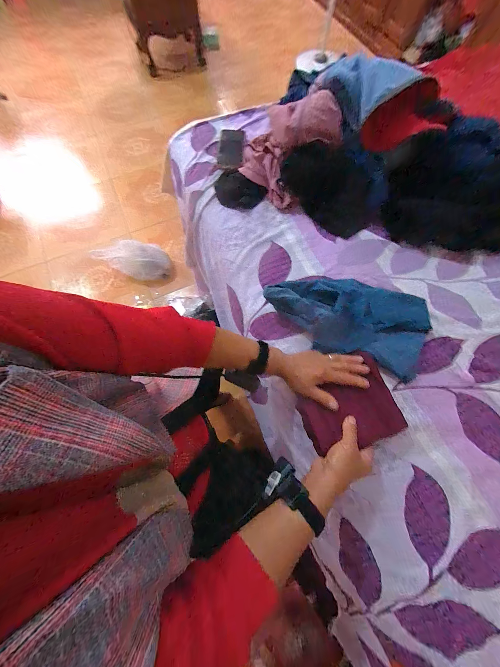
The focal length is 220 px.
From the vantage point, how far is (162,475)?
300 millimetres

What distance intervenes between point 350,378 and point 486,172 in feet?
1.91

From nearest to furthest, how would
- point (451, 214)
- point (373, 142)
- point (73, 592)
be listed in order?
point (73, 592), point (373, 142), point (451, 214)

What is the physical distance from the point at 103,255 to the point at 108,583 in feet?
4.34

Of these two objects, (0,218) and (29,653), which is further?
(0,218)

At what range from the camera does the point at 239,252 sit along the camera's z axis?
56.1 cm

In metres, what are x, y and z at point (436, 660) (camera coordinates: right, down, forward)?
(0.275, 0.480, 0.330)

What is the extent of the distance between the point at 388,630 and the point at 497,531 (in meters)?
0.24

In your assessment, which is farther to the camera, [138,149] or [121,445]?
[138,149]

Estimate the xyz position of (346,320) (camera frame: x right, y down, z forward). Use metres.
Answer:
(0.201, -0.028, 0.467)

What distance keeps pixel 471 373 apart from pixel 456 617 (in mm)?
395

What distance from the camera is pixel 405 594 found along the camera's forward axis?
0.36 m

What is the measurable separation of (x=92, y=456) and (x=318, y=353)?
391 mm

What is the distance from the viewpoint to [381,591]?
37.7 cm

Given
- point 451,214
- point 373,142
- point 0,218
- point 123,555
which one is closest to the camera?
point 123,555

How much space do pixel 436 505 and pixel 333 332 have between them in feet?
1.13

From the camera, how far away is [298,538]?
1.003 ft

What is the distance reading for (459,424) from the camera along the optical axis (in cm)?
43.3

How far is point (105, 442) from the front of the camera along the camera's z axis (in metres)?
0.19

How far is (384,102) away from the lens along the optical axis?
455 millimetres

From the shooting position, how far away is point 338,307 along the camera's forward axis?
46.9 cm

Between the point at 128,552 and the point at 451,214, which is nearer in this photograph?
the point at 128,552

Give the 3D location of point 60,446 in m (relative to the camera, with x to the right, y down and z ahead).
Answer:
(-0.142, 0.085, 0.168)
